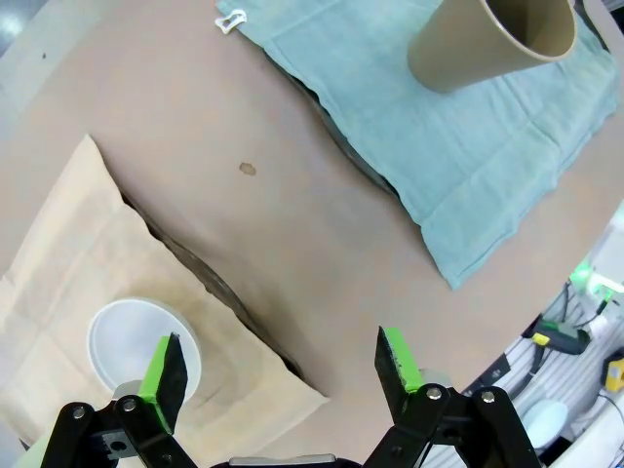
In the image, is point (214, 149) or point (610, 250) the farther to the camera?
point (610, 250)

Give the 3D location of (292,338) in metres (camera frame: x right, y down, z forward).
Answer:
(-0.012, 0.099, 0.350)

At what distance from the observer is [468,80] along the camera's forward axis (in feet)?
0.82

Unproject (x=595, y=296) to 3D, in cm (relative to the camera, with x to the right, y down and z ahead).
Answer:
(55.5, 10.6, 50.8)

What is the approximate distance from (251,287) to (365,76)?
22.9cm

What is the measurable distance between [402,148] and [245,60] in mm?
170

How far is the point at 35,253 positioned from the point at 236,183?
0.24 metres

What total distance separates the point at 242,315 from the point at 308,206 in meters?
0.12

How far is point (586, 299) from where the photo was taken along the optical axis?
0.52 metres

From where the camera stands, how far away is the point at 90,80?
291 mm

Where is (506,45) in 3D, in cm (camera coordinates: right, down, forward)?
(12.0, -11.6, 16.3)

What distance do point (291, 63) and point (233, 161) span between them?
0.10 meters

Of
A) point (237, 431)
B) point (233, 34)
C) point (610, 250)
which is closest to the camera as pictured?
point (233, 34)

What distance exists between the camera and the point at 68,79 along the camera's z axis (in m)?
0.29

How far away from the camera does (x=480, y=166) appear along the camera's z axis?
1.075ft

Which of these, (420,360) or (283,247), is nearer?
(283,247)

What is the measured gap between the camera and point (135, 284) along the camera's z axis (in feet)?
1.04

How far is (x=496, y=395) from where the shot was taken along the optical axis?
8.9 centimetres

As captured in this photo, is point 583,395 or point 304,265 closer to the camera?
point 304,265

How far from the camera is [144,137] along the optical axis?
1.004 ft

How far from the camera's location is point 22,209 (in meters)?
0.30

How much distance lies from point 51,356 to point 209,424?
0.21 metres

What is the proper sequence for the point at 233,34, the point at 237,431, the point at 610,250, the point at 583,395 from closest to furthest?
the point at 233,34
the point at 237,431
the point at 610,250
the point at 583,395
